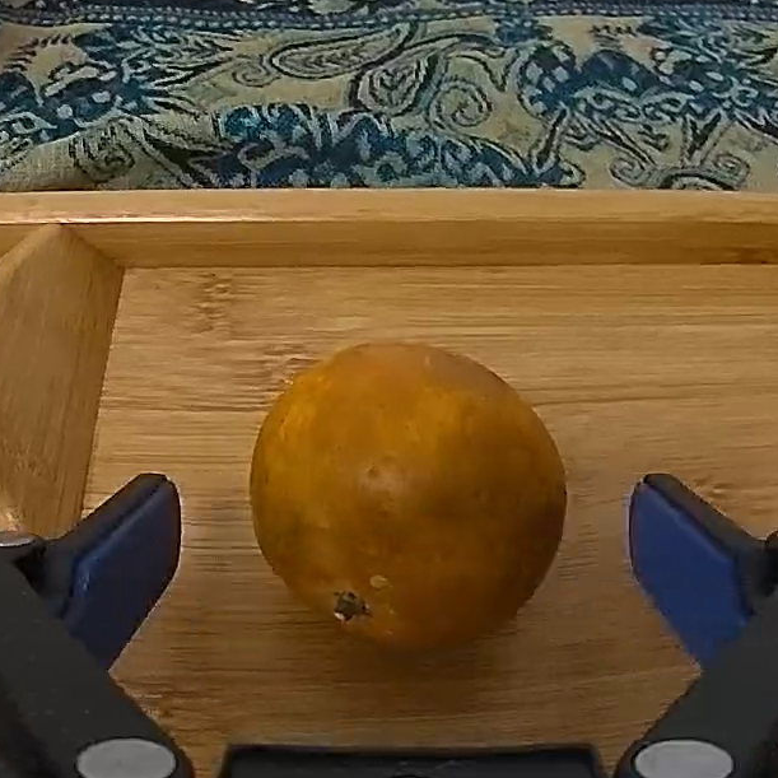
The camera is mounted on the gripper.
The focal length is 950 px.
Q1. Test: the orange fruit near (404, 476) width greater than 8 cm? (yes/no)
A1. no

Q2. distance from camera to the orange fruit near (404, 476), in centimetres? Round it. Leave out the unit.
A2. 13

